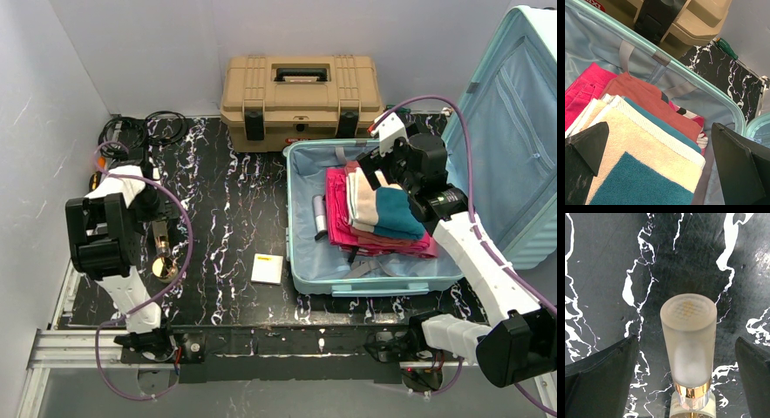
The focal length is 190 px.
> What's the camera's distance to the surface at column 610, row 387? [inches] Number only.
3.9
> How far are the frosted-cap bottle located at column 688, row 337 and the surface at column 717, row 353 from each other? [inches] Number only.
2.9
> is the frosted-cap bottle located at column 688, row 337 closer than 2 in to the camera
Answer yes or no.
no
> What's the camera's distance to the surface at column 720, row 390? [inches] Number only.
8.6
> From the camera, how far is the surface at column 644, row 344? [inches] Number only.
7.0
